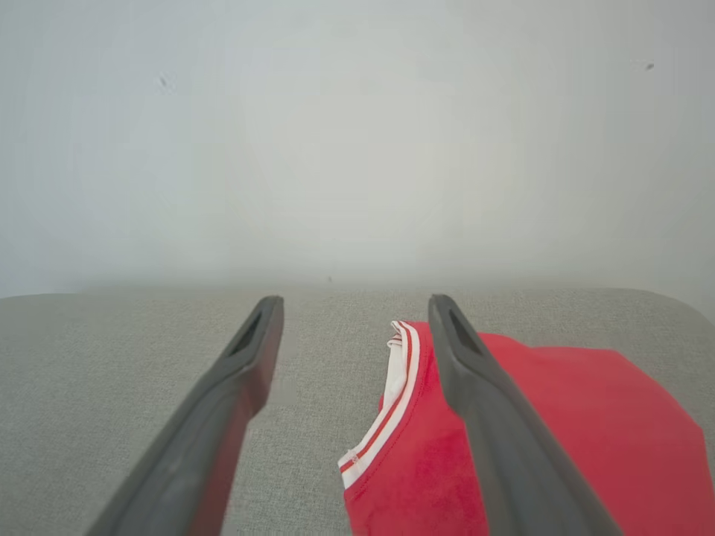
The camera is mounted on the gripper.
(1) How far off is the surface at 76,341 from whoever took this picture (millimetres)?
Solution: about 439 mm
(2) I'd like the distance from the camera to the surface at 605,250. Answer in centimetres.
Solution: about 47.3 cm
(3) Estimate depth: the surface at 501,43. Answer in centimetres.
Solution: about 36.0 cm
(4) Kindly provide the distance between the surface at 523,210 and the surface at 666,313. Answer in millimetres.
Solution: about 193 mm
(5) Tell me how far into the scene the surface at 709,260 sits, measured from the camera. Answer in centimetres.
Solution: about 45.0 cm
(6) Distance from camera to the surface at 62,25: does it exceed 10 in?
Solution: yes
